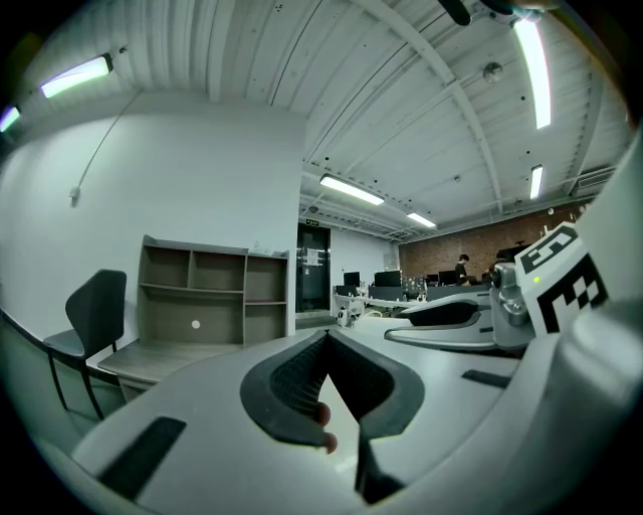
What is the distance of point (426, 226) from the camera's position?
14.036ft

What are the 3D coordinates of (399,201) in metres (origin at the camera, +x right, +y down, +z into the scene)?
(1.752, -1.238, 3.168)

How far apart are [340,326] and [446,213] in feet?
13.59

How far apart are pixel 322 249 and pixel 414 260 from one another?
10.912 feet

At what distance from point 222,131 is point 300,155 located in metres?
0.72

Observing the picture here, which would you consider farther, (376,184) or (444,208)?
(444,208)

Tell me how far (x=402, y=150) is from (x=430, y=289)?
79.66 inches

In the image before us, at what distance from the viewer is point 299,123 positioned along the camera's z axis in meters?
1.29

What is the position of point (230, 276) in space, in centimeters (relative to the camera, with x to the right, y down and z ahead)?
(-57.9, 12.9, 86.2)

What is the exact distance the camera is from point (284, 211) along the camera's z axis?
109.3cm

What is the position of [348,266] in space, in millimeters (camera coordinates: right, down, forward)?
(743, 313, 4442)

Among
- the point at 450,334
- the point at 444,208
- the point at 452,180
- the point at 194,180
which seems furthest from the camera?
the point at 444,208

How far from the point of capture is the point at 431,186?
2.44 metres

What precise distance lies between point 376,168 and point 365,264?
3.07 m

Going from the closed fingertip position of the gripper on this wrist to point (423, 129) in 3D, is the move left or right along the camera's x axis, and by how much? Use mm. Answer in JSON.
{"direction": "right", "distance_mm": 1224}

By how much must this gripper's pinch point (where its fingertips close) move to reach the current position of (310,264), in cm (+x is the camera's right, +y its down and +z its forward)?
(-33.9, 18.1, 402.8)

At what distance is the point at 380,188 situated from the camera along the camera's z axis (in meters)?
2.76

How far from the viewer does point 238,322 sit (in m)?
0.84

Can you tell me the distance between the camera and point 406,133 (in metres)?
1.46

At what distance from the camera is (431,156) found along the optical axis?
5.701ft

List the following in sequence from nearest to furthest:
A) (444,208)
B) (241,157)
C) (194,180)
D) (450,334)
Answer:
(450,334), (194,180), (241,157), (444,208)

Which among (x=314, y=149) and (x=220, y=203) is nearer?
(x=220, y=203)

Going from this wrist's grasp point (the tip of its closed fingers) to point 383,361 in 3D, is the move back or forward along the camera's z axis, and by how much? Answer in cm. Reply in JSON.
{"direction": "back", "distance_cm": 5.1}

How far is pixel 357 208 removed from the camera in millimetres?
3427

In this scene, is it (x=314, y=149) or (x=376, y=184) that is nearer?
(x=314, y=149)

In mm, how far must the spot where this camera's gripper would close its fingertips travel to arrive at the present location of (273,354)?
53

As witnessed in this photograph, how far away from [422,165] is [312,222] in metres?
2.46
